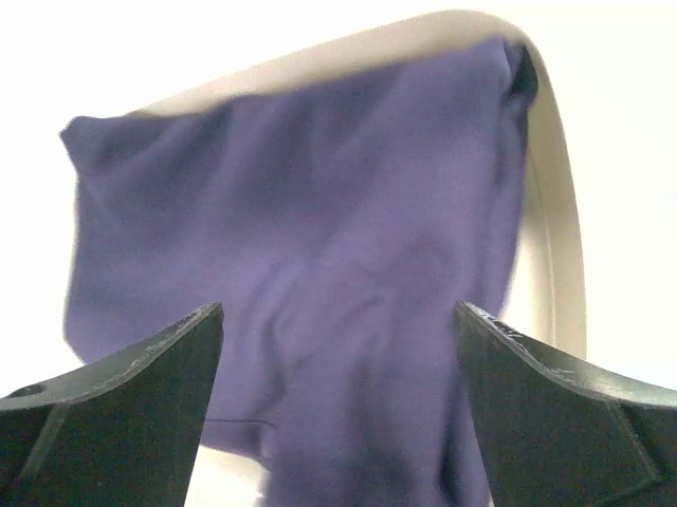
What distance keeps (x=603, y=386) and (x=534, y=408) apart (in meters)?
0.01

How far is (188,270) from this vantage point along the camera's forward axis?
279 millimetres

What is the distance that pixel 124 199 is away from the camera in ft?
0.96

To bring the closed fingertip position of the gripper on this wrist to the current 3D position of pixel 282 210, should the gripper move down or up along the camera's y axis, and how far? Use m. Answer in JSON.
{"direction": "up", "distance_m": 0.045}

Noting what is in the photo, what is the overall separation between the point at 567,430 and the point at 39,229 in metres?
0.48

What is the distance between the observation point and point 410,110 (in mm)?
220

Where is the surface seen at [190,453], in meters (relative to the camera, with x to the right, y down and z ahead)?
(-0.045, 0.057, 0.115)

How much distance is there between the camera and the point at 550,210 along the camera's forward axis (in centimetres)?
22.6

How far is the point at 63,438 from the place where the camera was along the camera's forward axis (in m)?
0.06

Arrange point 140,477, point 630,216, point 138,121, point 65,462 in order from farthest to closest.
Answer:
point 138,121 > point 630,216 > point 140,477 > point 65,462

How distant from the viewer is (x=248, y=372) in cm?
26.5

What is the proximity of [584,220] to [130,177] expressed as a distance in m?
0.29

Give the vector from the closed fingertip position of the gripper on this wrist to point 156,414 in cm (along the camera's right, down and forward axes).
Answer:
(-4.3, 2.0, -5.6)

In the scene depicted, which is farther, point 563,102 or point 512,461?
point 563,102

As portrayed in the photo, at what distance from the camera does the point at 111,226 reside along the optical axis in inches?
11.93

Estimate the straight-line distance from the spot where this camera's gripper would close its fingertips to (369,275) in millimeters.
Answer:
86

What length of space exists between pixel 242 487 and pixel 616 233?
284 millimetres

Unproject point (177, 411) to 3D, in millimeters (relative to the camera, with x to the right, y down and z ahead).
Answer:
(-45, 41, 106)

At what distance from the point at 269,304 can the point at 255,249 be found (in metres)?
0.04

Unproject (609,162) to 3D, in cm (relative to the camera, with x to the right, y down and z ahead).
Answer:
(14.1, -4.9, 21.7)

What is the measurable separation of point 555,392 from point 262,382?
0.706 feet

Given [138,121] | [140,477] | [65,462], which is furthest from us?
[138,121]

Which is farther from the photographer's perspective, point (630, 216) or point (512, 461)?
point (630, 216)

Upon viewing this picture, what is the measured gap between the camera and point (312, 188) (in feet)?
0.82

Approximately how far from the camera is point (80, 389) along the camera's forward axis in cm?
7.5

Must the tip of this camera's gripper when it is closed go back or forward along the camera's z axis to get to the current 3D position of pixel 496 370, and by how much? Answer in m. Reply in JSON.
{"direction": "back", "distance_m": 0.044}

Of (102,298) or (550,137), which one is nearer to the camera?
(550,137)
